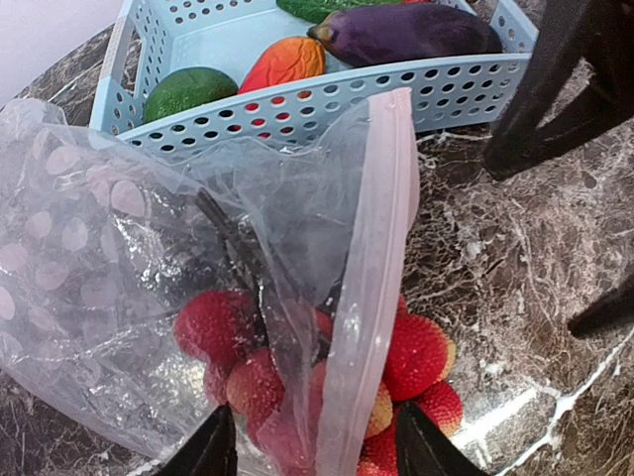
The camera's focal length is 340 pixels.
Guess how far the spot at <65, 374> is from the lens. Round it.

20 cm

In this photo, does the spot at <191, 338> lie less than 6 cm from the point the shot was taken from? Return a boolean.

False

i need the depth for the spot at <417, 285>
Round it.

21 cm

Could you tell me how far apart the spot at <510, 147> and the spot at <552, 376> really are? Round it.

18 cm

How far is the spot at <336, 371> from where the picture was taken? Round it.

9 cm

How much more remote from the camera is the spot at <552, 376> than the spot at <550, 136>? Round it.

8 cm

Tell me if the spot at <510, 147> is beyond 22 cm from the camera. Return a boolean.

False

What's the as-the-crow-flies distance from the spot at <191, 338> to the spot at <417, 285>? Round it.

14 cm

